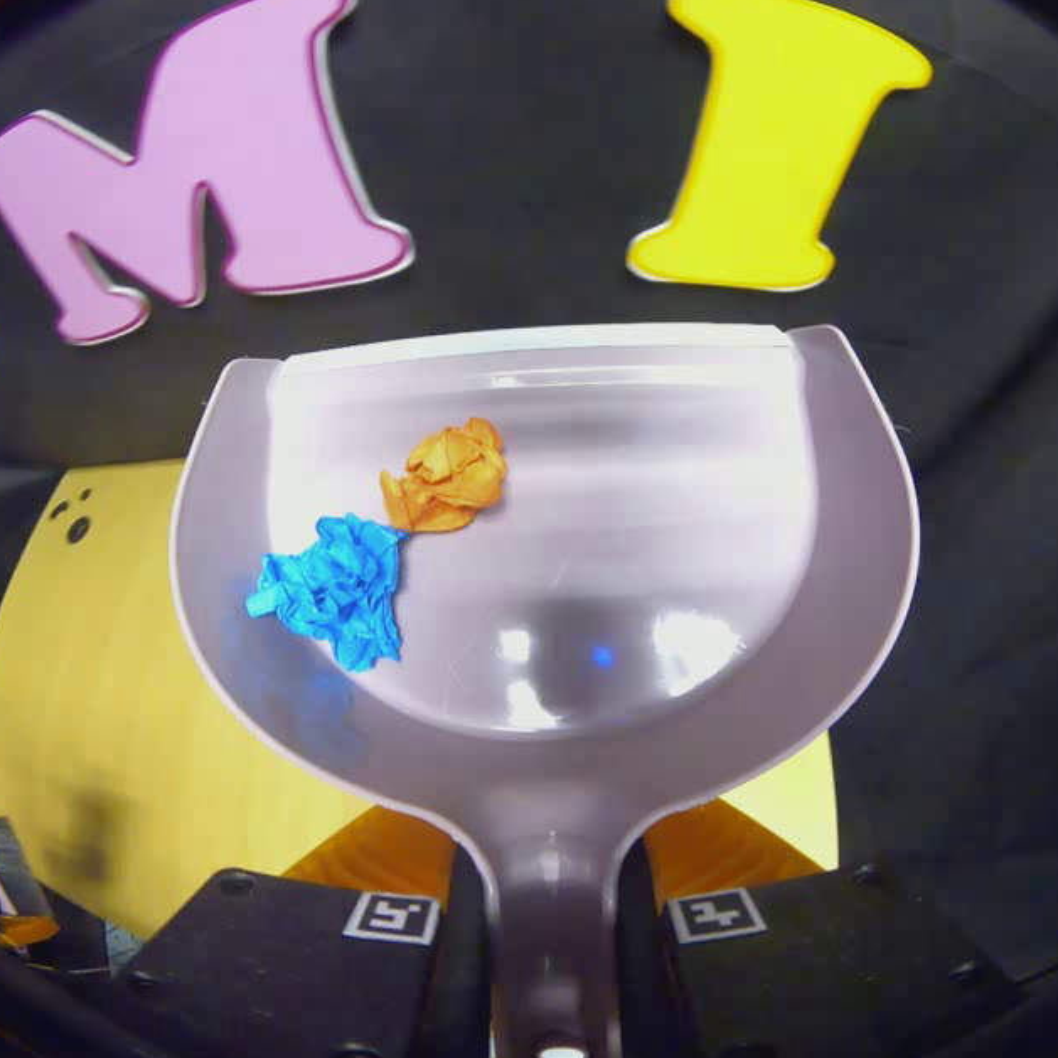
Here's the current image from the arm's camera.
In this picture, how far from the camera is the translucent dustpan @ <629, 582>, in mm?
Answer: Looks like 142 millimetres.
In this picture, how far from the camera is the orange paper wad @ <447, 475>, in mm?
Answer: Looks like 148 millimetres.
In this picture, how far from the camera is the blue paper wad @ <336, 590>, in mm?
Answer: Looks like 143 millimetres.
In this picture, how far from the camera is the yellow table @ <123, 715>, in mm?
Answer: Looks like 434 millimetres.
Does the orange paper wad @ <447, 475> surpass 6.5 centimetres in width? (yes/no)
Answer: no
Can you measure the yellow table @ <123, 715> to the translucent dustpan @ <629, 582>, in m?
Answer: Estimated: 0.626 metres.
